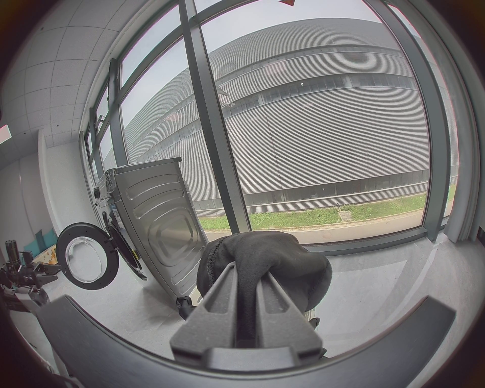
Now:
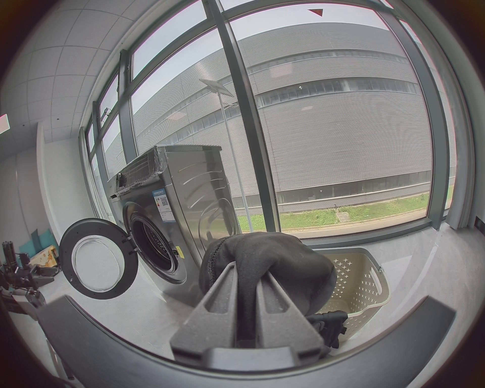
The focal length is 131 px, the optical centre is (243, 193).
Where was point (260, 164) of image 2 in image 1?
[220, 172]
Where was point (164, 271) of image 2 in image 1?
[135, 268]
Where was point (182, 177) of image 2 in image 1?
[131, 193]
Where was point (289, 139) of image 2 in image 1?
[253, 144]
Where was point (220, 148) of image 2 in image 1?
[179, 159]
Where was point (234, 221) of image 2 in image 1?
[195, 226]
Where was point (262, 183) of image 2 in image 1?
[224, 191]
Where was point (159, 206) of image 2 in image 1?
[116, 217]
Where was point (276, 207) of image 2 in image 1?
[244, 213]
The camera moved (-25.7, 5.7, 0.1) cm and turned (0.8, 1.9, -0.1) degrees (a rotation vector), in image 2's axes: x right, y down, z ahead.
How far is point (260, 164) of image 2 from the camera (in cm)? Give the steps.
Match in image 1: (220, 172)
Lens distortion: small
Corrected for the turn = (220, 172) rotated by (-0.8, -1.9, 0.1) degrees = (216, 174)
Disparity in x = 216 − 260 = -44 px
Pixels from centre = 216 − 243 = -27 px
Depth = (focal length × move right − pixels from centre × move ahead) / disparity = (131 × (-25.7) − (-27) × 0.1) / (-44) = (-3366.7 − (-2.7)) / (-44) = -3364 / (-44) = 76.5 cm
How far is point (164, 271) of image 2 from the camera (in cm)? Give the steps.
Match in image 1: (135, 268)
Lens distortion: too large to triangulate
Depth by eye ≈ 55.0 cm
